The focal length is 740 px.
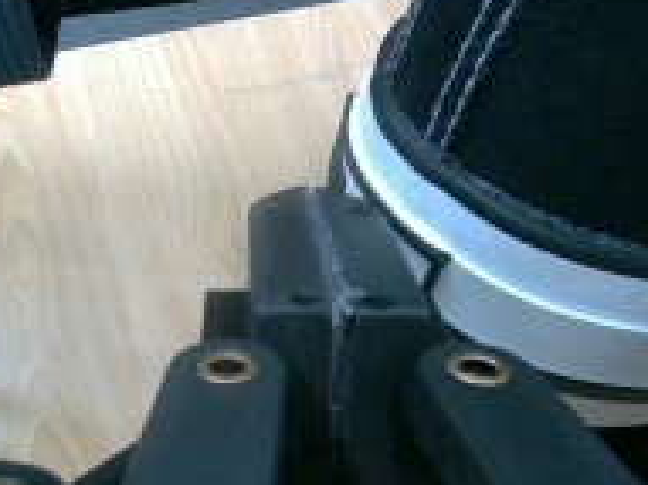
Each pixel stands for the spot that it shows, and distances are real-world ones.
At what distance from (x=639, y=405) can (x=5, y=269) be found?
0.310 m

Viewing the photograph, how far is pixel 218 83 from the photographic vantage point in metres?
0.471

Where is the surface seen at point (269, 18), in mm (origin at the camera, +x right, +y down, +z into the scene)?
(-40, -160, 521)

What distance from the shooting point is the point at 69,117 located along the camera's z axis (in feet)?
1.455

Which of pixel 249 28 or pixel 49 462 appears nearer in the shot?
pixel 49 462

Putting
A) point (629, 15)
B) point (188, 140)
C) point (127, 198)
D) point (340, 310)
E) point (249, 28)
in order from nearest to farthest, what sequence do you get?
point (340, 310) → point (629, 15) → point (127, 198) → point (188, 140) → point (249, 28)

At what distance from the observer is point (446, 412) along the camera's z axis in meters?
0.071

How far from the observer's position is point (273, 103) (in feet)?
1.508

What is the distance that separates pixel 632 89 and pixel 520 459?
0.074 meters

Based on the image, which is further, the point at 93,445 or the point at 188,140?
the point at 188,140

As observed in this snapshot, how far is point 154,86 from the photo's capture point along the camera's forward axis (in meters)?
0.467

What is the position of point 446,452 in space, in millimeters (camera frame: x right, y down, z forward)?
(11, 19, 70)

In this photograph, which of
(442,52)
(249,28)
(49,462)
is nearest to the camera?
(442,52)

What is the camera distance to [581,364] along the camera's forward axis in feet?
0.433

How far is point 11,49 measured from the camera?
0.173 metres

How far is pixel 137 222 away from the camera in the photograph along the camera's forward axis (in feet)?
1.281

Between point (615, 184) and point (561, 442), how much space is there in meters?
0.072

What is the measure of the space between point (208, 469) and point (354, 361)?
2.6 centimetres

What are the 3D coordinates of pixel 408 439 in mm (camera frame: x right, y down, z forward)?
(9, 21, 81)

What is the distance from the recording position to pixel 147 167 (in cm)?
41.8

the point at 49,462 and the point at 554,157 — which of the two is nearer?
the point at 554,157

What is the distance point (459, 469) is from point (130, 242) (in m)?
0.335

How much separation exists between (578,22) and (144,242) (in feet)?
0.987
